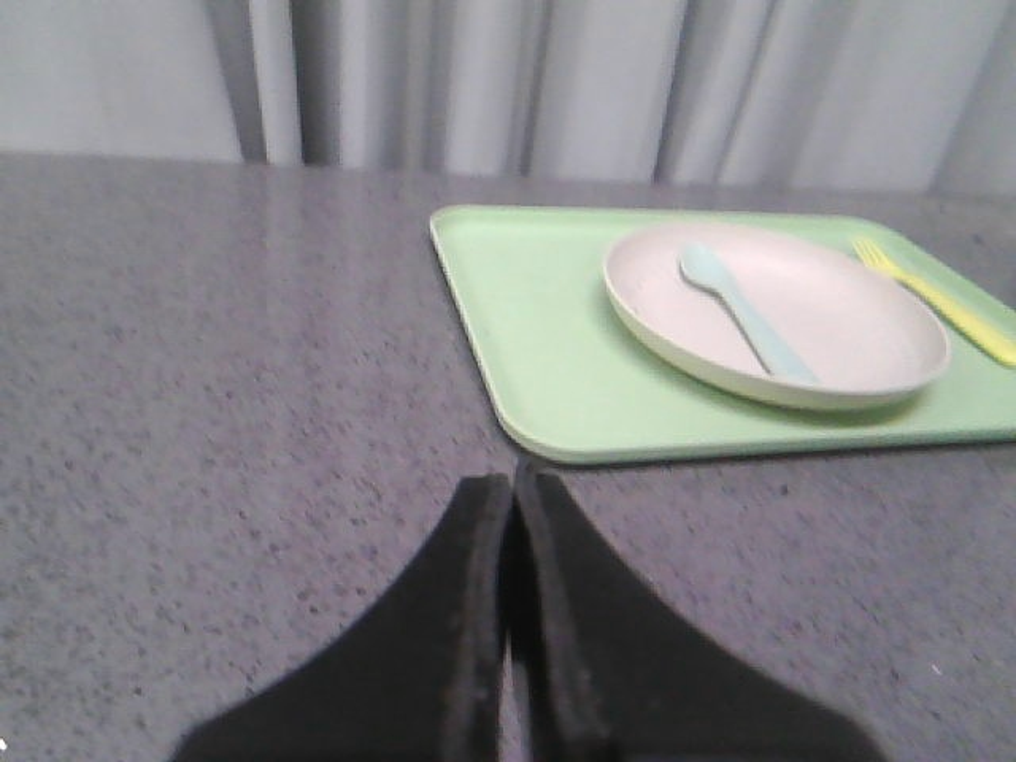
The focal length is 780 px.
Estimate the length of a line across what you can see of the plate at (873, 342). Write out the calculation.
Actual span ≈ 19.1 cm
Opposite edges: (603, 269), (946, 367)
Span in the image = √((946 - 603)² + (367 - 269)²) = 357 px
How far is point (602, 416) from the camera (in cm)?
38.2
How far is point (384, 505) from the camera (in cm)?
31.5
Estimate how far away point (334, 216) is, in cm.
54.8
